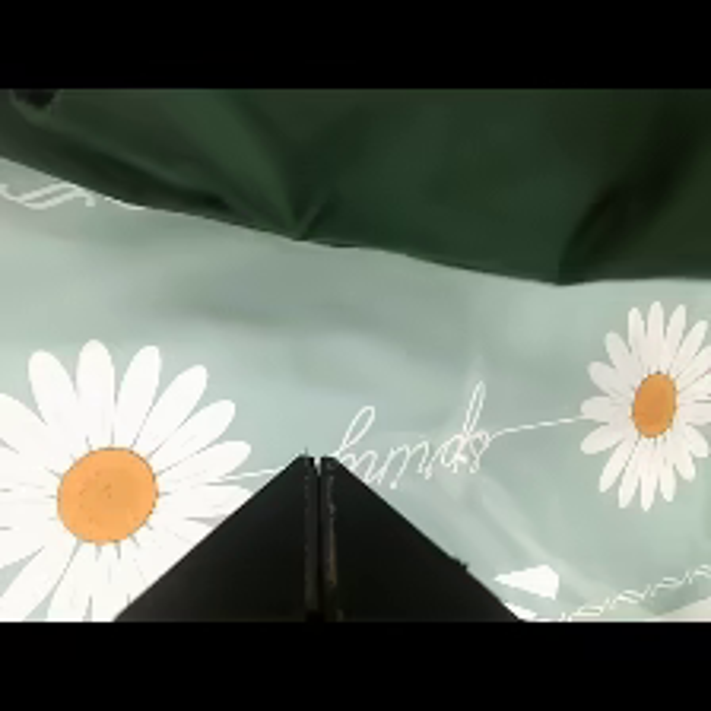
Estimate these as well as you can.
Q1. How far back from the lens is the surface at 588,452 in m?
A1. 0.417 m.

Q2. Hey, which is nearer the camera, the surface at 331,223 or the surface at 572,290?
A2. The surface at 331,223.

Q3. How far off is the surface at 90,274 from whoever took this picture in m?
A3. 0.282 m.

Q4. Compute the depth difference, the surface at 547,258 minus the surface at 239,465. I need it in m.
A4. 0.072 m.

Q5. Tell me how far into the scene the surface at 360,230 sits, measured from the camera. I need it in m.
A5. 0.336 m.

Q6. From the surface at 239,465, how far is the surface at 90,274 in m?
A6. 0.098 m.

